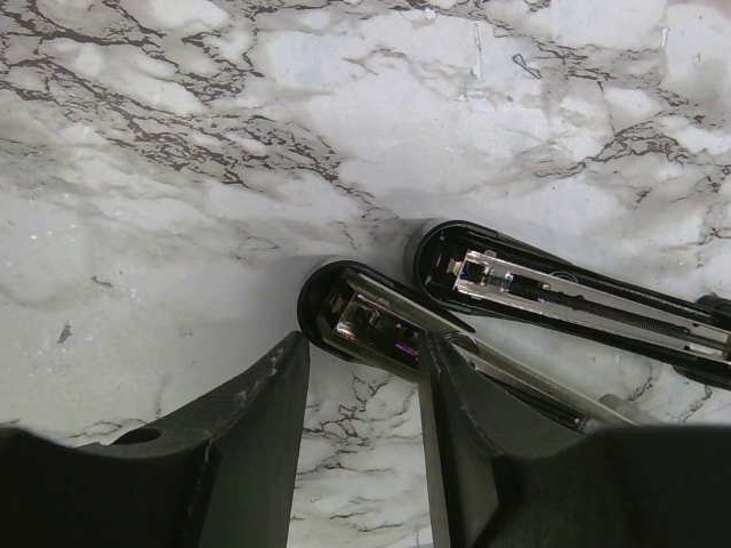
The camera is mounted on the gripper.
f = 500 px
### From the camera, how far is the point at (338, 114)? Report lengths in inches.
The point at (338, 114) sits about 6.2 inches away.

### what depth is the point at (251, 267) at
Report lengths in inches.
About 6.3 inches from the camera.

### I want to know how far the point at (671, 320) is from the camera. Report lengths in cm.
It's 17.1 centimetres away.

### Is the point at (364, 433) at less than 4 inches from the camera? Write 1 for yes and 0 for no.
0

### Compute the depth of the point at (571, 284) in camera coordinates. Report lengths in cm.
It's roughly 15.7 centimetres from the lens.

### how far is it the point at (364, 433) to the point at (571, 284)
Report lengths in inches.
roughly 3.6 inches

